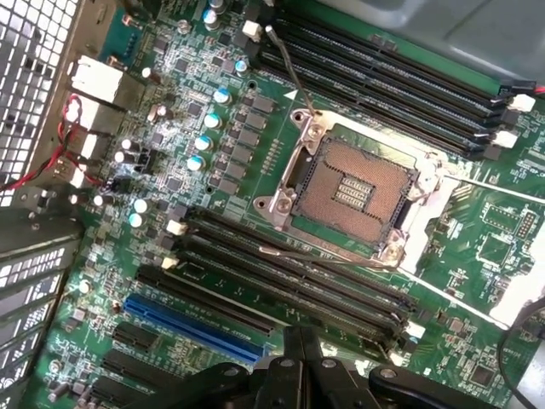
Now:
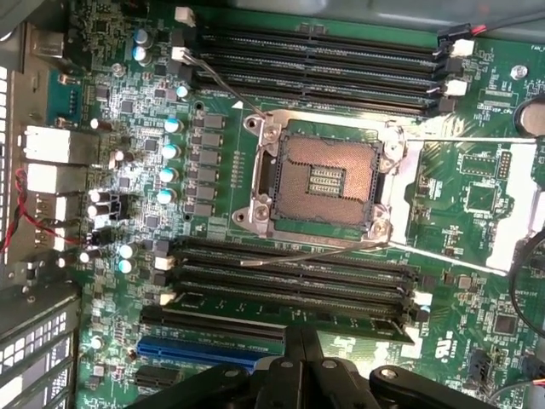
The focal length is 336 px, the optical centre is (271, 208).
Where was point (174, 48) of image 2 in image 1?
[247, 22]
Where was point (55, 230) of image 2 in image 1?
[79, 166]
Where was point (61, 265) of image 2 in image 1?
[73, 201]
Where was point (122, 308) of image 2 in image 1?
[119, 259]
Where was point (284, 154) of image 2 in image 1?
[322, 155]
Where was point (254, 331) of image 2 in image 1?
[243, 317]
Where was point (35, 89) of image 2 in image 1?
[99, 21]
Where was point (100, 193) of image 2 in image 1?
[132, 142]
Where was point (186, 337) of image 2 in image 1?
[174, 306]
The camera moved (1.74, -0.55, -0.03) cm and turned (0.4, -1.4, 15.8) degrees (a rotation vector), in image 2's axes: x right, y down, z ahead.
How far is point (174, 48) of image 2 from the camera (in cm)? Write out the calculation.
Match in image 1: (247, 22)
Lens distortion: small
Without the rotation = (247, 22) rotated by (-0.4, 1.4, -15.8) degrees = (206, 38)
Parallax in x = 206 - 174 = 32 px
Pixels from centre = 206 - 271 = -65 px
Depth = (focal length * move right - pixels from centre * move ahead) / parallax = (336 * 1.74 - (-65) * (-0.03)) / 32 = (584.64 - 1.95) / 32 = 582.69 / 32 = 18.2 cm
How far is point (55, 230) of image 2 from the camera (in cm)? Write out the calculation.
Match in image 1: (79, 166)
Lens distortion: small
Without the rotation = (79, 166) rotated by (-0.4, 1.4, -15.8) degrees = (86, 221)
Parallax in x = 86 - 55 = 31 px
Pixels from centre = 86 - 271 = -185 px
Depth = (focal length * move right - pixels from centre * move ahead) / parallax = (336 * 1.74 - (-185) * (-0.03)) / 31 = (584.64 - 5.55) / 31 = 579.09 / 31 = 18.7 cm
